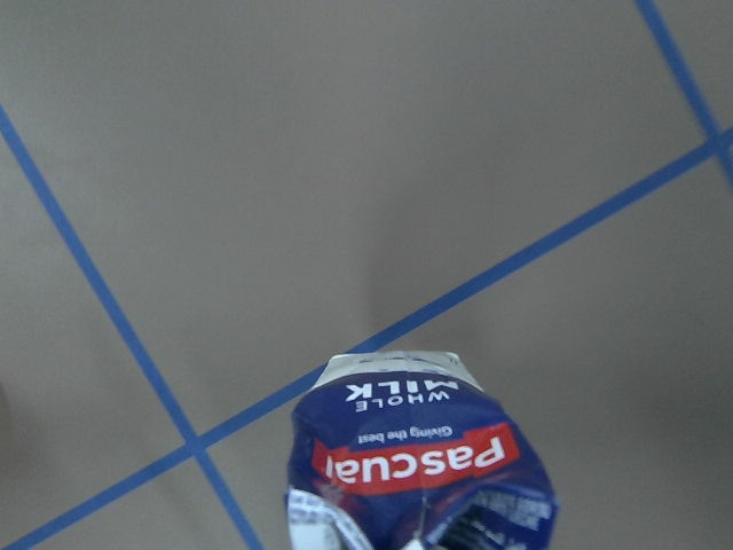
In this image, the depth of the spot at pixel (479, 20) is roughly 0.342 m.
The picture puts the spot at pixel (630, 42) at a depth of 0.338 m.
The range from the camera to the spot at pixel (26, 380) is 0.378 m.
The depth of the spot at pixel (283, 331) is 0.366 m.
